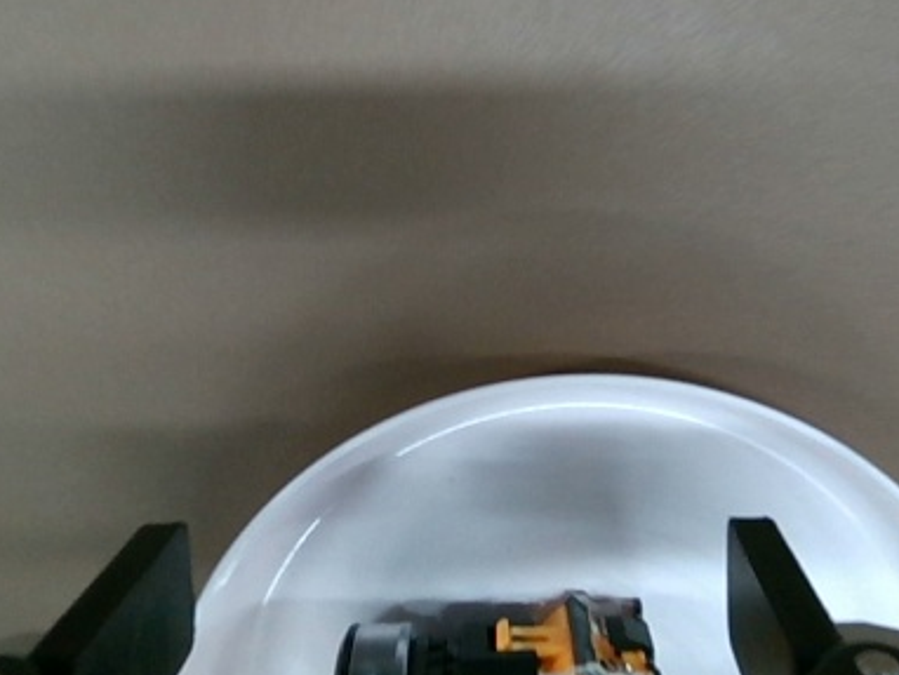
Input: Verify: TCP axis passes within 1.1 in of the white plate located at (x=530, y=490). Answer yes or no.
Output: Yes
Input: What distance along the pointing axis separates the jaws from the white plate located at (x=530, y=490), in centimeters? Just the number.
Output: 3.4
